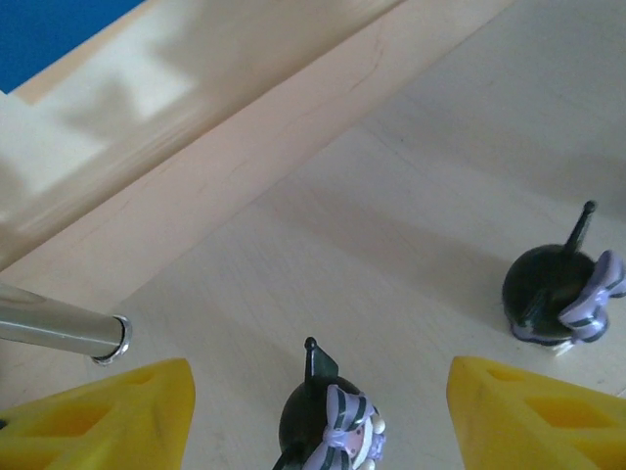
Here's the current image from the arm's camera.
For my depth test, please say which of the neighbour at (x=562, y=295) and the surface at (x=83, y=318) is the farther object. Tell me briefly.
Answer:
The surface at (x=83, y=318) is deeper.
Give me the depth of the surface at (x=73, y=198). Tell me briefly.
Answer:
Looks like 40.1 centimeters.
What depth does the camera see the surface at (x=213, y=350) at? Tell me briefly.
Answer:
Its depth is about 21.5 centimeters.
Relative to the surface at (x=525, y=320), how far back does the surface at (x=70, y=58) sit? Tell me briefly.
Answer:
Estimated 19.1 centimeters.
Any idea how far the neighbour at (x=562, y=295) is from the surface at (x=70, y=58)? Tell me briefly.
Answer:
Looks like 37.6 centimeters.
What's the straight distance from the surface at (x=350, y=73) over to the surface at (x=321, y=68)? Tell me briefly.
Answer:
3.6 centimeters
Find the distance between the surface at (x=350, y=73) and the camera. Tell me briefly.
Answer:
37.9 centimeters, roughly.
